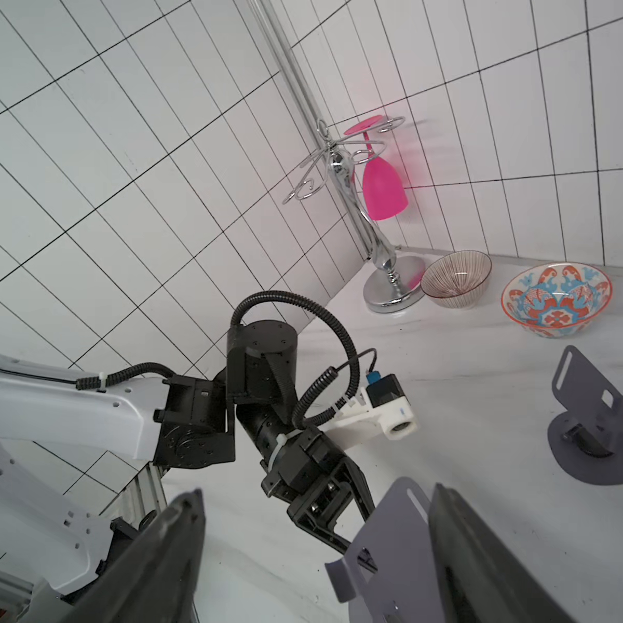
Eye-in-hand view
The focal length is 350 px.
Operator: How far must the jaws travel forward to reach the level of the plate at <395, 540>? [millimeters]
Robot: 51 millimeters.
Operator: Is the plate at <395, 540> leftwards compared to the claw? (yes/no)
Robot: No.
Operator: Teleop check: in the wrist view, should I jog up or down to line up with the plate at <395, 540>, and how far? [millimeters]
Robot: 92 millimeters down.
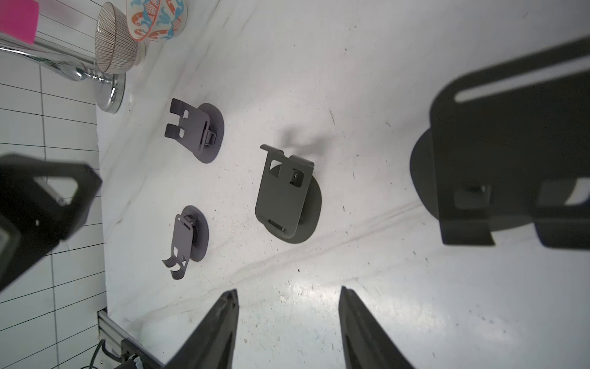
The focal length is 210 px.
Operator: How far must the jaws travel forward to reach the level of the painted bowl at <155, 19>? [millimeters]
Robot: 300 millimeters.
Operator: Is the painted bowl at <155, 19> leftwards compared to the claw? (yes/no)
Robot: Yes.
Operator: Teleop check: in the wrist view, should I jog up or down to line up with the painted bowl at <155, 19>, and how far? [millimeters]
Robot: 154 millimeters up.
